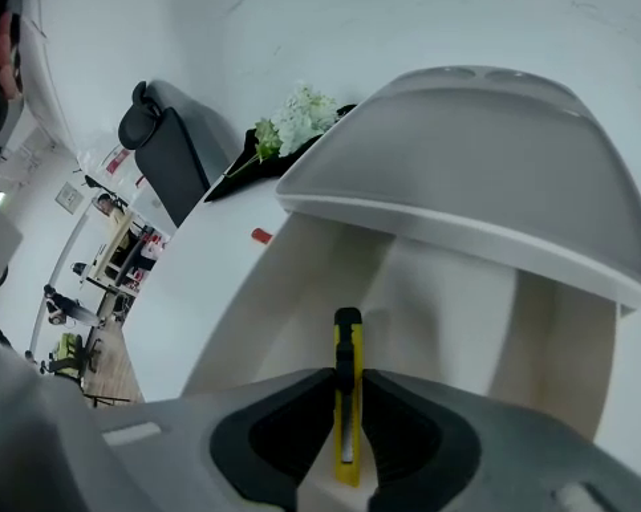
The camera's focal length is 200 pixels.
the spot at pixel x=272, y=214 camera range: 10.8 in.
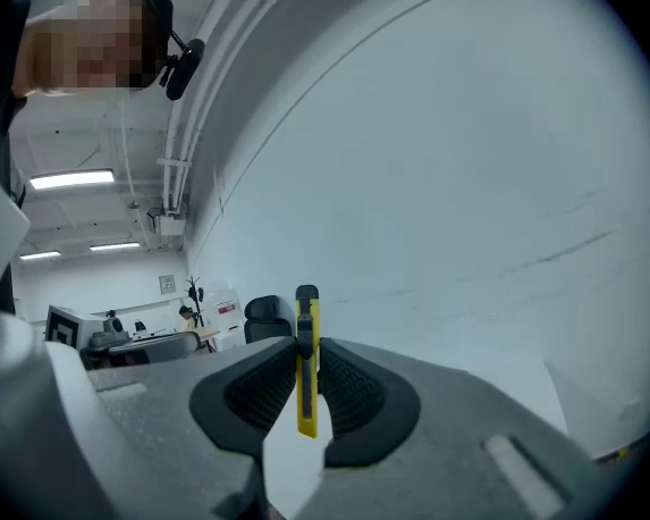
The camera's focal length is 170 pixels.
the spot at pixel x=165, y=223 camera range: 94.3 in.
